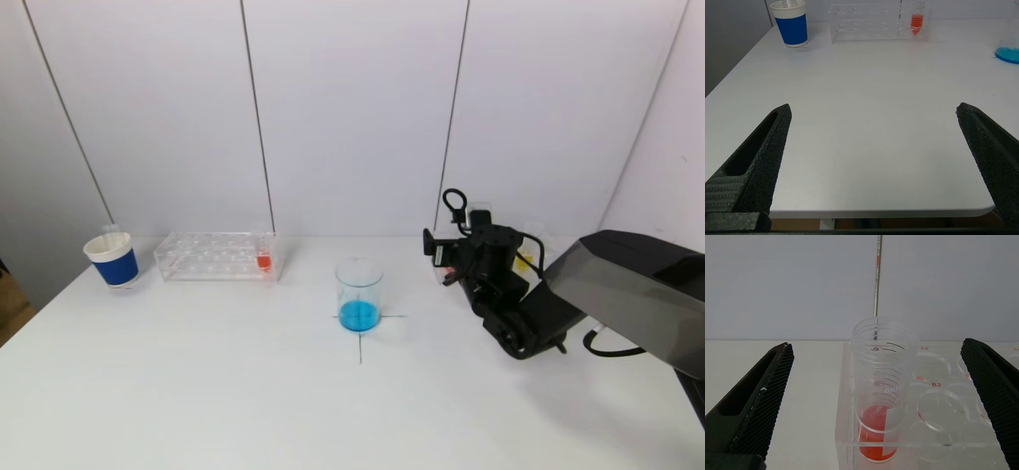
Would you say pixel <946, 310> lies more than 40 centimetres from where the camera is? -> no
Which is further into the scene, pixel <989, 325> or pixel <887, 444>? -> pixel <989, 325>
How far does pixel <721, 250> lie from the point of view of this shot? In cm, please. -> 22.0 centimetres
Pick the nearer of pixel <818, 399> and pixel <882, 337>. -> pixel <818, 399>
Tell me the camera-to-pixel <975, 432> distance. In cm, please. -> 17.7 centimetres
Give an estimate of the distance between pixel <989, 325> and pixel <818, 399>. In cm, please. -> 22.8 centimetres
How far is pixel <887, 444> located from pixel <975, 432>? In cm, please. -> 9.8 centimetres
